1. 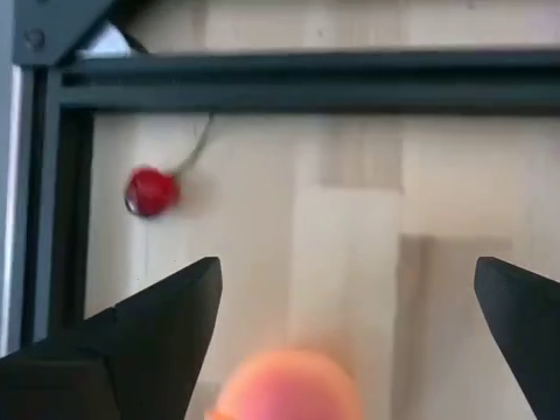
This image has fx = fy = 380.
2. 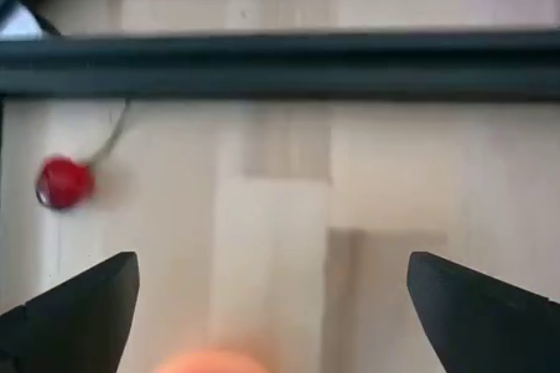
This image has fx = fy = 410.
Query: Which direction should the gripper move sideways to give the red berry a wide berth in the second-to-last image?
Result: Right
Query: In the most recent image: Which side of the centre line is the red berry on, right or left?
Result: Left
